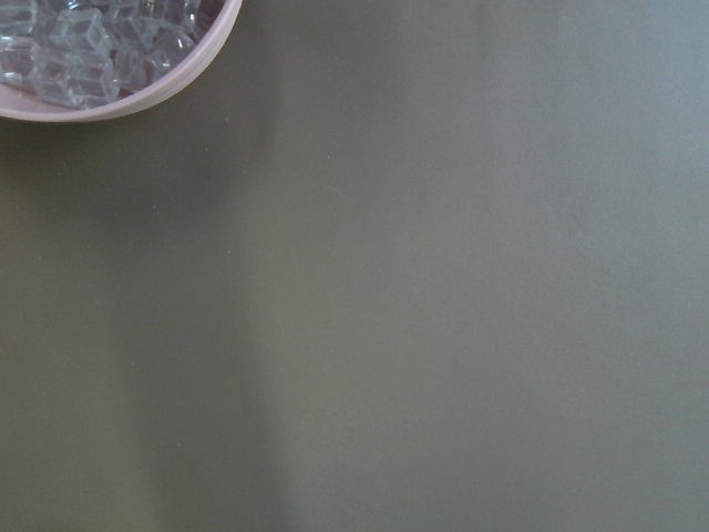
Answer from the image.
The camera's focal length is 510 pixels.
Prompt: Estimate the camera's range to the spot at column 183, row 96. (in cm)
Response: 33.9

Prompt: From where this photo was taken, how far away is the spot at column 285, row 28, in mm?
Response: 338

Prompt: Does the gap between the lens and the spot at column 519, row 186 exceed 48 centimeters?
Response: No.

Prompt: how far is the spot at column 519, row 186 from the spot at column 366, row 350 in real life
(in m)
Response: 0.156

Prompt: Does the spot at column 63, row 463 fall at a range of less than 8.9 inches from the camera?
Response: No.

